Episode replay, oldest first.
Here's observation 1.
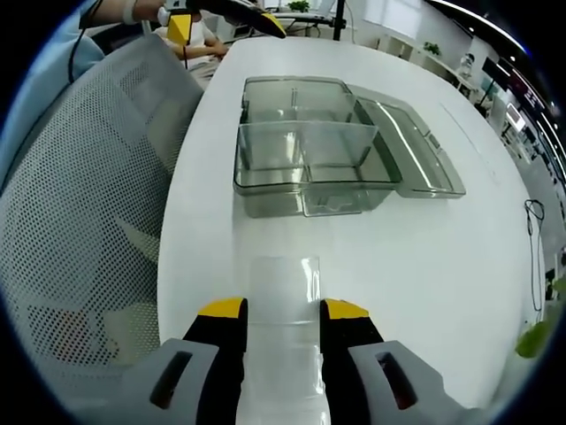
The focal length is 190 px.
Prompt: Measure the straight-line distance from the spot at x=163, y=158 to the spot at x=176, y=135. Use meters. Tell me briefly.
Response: Straight line: 0.043 m.

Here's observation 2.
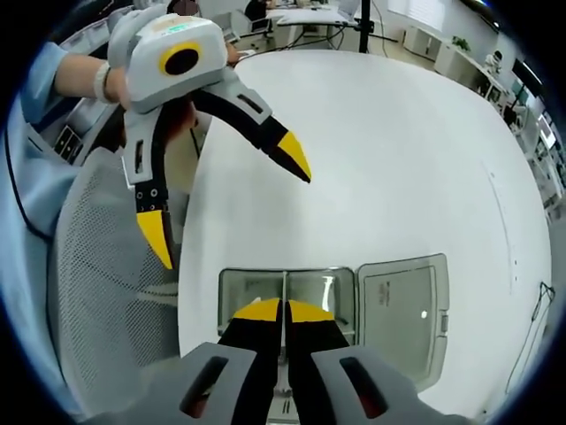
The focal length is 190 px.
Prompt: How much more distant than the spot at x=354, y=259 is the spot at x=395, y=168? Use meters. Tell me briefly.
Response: 0.036 m, approximately.

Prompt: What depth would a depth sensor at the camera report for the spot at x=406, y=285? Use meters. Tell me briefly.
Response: About 0.150 m from the camera.

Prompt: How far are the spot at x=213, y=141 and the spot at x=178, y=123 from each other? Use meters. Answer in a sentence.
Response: It's about 0.146 m.

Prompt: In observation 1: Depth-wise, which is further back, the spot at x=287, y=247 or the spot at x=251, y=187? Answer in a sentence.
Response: The spot at x=287, y=247, it's more distant.

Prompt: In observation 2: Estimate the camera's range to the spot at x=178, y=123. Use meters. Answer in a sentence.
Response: The camera is 0.141 m from the spot at x=178, y=123.

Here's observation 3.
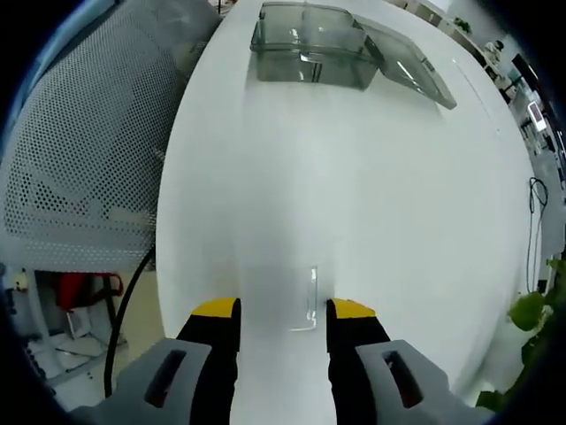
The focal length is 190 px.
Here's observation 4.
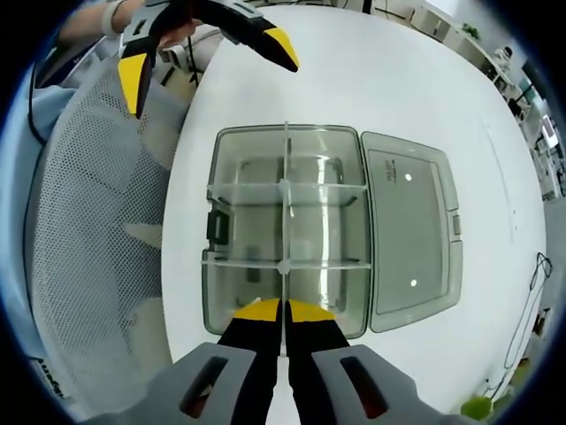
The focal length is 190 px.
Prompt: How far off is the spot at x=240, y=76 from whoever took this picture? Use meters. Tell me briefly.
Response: Roughly 0.215 m from the viewpoint.

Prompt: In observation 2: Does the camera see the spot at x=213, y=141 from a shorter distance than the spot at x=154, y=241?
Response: No

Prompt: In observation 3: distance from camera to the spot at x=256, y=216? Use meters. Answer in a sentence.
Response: That's 0.134 m.

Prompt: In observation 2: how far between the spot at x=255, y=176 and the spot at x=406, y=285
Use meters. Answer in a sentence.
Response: It comes to 0.223 m.

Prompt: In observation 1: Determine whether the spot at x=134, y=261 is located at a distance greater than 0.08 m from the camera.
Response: Yes

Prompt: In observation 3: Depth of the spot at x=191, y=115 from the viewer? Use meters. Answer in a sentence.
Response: The camera is 0.148 m from the spot at x=191, y=115.

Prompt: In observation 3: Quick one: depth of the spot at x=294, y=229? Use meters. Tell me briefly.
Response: Approximately 0.133 m.

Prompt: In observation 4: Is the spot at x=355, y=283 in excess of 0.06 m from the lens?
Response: Yes

